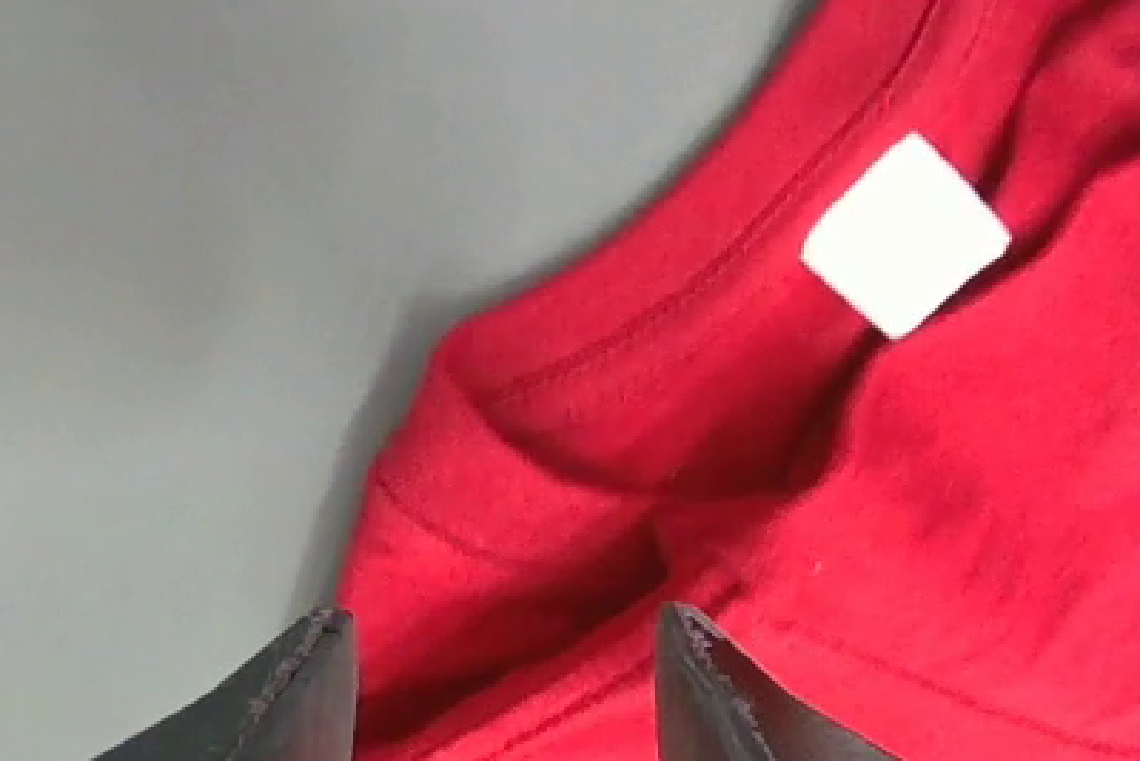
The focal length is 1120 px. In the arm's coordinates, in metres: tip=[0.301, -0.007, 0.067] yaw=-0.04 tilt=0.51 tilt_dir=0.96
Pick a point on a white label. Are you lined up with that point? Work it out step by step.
White label: pixel (907, 237)
Spot straight below the gripper: (429, 499)
Gap right in the image ~ 0.085 m
Gap up in the image ~ 0.038 m
Image right, in the arm's axes = (cos(yaw), sin(yaw)) = (cos(-0.04), sin(-0.04)) = (0.999, -0.040)
Image up, in the arm's axes = (-sin(yaw), cos(yaw)) = (0.040, 0.999)
Move = gap right * image right + gap up * image up = 0.085 * (0.999, -0.040) + 0.038 * (0.040, 0.999) = (0.086, 0.035) m
New position = tip + move = (0.301, -0.007) + (0.086, 0.035) = (0.387, 0.028) m
Distance to move = sqrt(0.086**2 + 0.035**2) = 0.093 m
Lined up (within 0.02 m)? 0.093 >= 0.02, so no
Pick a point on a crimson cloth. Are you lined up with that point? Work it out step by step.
Crimson cloth: pixel (1058, 542)
Spot straight below the gripper: (429, 499)
Gap right in the image ~ 0.128 m
Gap up in the image ~ -0.026 m
Image right, in the arm's axes = (cos(yaw), sin(yaw)) = (cos(-0.04), sin(-0.04)) = (0.999, -0.040)
Image up, in the arm's axes = (-sin(yaw), cos(yaw)) = (0.040, 0.999)
Move = gap right * image right + gap up * image up = 0.128 * (0.999, -0.040) + (-0.026) * (0.040, 0.999) = (0.127, -0.031) m
New position = tip + move = (0.301, -0.007) + (0.127, -0.031) = (0.428, -0.038) m
Distance to move = sqrt(0.127**2 + (-0.031)**2) = 0.131 m
Lined up (within 0.02 m)? 0.131 >= 0.02, so no
